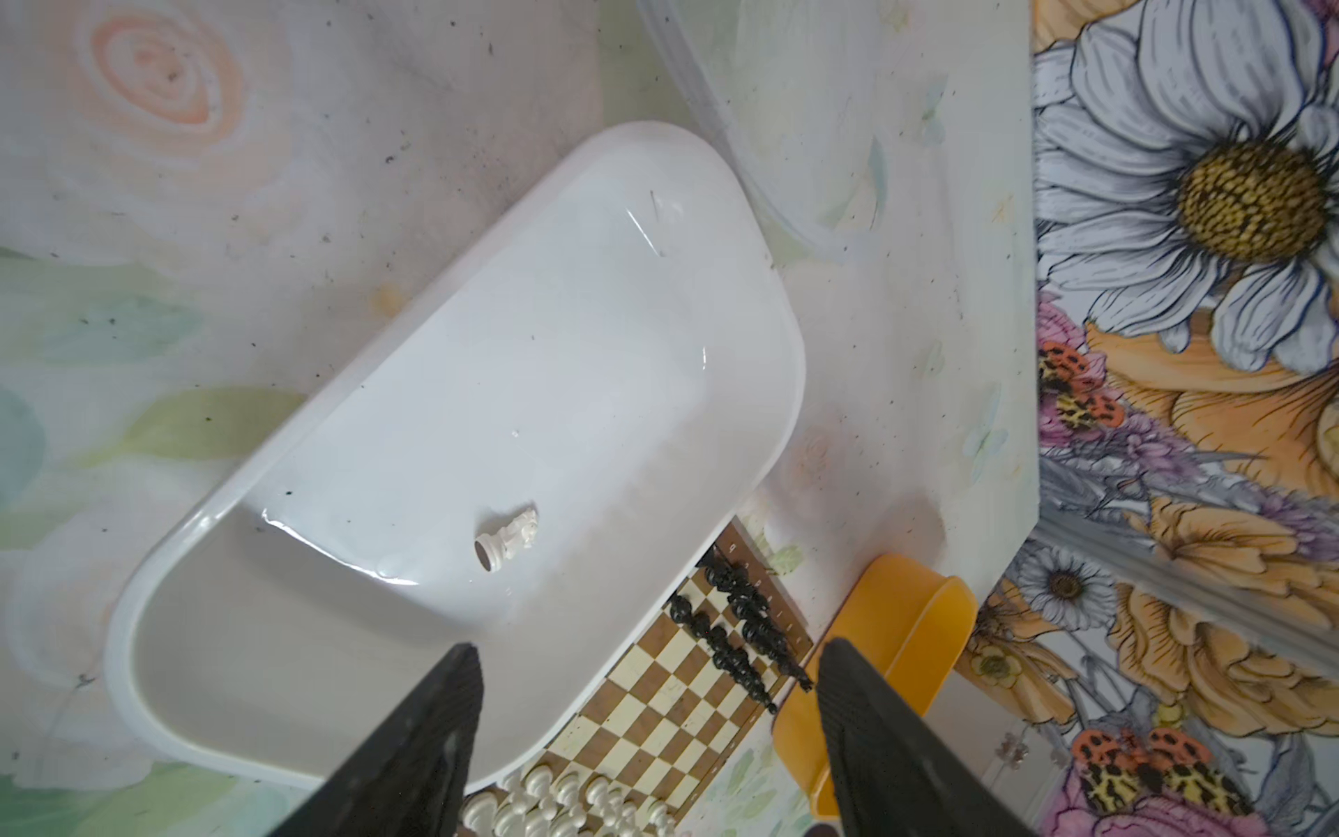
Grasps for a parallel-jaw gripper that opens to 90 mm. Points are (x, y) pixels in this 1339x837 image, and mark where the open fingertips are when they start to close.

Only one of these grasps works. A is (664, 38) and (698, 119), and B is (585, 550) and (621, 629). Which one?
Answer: B

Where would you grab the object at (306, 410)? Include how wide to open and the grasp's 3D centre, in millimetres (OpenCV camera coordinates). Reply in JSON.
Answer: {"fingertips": [[382, 247], [447, 324]], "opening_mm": 29, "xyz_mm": [-78, -36, 156]}

